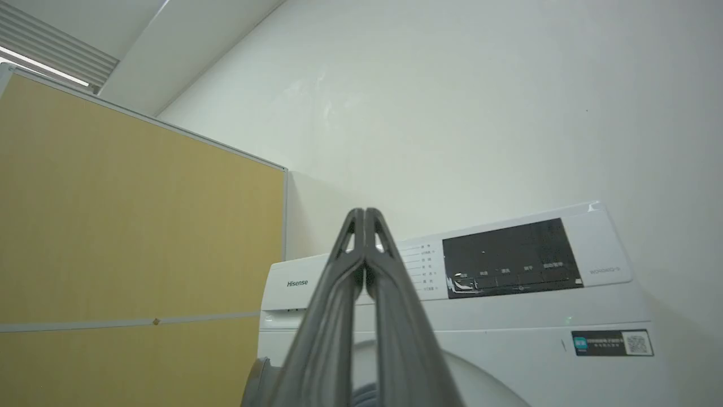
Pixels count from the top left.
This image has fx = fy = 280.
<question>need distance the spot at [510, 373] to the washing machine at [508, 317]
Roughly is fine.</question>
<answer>0.06 m</answer>
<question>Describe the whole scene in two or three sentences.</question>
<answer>The camera looks upward past a closed grey gripper at a white front-loading machine with a dark display panel and a sticker bearing a QR code. A yellow partition with pale metal edging stands on the left, and a plain white wall rises behind the machine. Part of the ceiling, with grey slats and a bright strip of light, shows at the top left.</answer>
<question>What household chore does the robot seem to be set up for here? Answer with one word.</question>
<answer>Laundry</answer>
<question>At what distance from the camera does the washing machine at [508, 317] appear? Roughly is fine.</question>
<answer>0.33 m</answer>
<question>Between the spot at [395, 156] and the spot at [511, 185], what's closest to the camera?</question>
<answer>the spot at [511, 185]</answer>
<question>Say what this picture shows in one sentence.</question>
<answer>A grey two-fingered gripper is in front of a white Hisense washing machine that stands against a white wall, next to a yellow partition.</answer>
